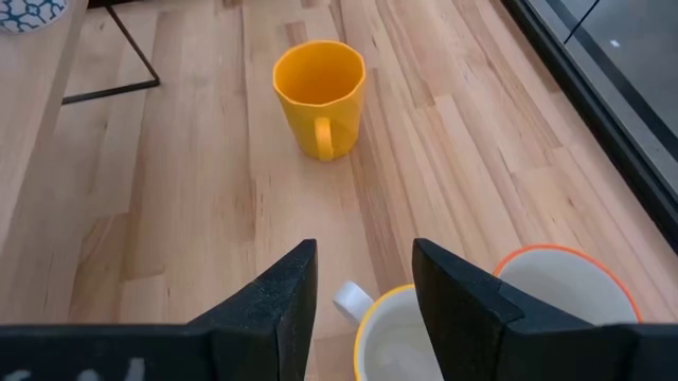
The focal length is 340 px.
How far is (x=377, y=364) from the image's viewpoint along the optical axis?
0.290 meters

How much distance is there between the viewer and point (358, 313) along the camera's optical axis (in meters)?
0.219

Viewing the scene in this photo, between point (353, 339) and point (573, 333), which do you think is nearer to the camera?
point (573, 333)

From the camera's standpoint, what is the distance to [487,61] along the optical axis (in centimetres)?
45.5

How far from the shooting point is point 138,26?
1.794 ft

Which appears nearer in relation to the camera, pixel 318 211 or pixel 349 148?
pixel 318 211

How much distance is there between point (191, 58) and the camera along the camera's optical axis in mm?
498

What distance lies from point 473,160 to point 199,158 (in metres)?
0.316

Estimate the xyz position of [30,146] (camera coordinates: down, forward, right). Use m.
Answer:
(-0.032, 0.238, -0.214)

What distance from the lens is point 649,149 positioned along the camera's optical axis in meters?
0.363

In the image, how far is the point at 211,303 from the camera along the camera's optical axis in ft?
1.057

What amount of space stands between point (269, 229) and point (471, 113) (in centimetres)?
27.4

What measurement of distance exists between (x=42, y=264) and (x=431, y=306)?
16.64 inches

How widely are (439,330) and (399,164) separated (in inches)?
12.17

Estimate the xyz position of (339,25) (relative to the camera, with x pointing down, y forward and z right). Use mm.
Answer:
(-250, 512, 5)

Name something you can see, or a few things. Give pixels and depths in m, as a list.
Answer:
- orange-rimmed mug [567, 291]: 0.234 m
- yellow-rimmed mug [397, 344]: 0.295 m

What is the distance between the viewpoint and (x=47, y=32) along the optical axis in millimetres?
301

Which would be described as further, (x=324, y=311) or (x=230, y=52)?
(x=230, y=52)
